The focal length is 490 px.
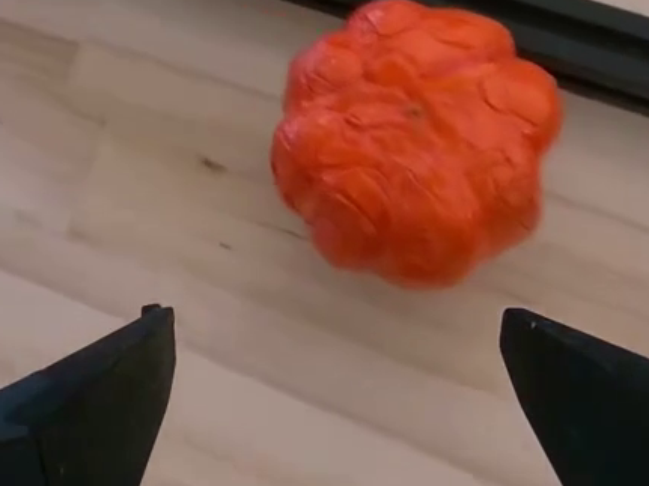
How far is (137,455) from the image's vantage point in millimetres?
84

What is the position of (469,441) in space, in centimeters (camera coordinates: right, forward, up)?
(5.0, 17.1, -6.9)

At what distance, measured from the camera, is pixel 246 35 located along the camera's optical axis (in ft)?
0.583

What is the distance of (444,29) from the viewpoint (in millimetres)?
124

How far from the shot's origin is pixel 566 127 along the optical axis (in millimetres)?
169

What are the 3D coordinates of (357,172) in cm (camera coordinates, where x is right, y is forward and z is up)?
(0.8, 11.9, 1.7)

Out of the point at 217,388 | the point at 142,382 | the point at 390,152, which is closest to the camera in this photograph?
the point at 142,382

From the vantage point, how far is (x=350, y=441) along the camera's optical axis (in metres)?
0.174

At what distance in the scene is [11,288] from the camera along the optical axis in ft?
0.606

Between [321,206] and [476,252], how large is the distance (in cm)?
4.0

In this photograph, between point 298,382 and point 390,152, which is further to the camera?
point 298,382

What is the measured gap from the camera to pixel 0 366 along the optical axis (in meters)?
0.185

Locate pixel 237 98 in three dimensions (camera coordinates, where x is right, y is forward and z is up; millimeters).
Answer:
(-32, 178, 53)

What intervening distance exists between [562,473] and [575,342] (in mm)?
24

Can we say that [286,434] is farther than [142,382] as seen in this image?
Yes

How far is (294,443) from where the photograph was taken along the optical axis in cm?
17.6

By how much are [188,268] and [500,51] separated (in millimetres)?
124

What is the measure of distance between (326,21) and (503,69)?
0.078 m

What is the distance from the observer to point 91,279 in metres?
0.182

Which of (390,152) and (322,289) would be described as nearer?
(390,152)

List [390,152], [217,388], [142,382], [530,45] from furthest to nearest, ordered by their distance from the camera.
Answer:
[217,388] > [530,45] > [390,152] > [142,382]

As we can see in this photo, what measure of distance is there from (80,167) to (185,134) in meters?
0.044

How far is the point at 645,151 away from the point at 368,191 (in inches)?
4.33
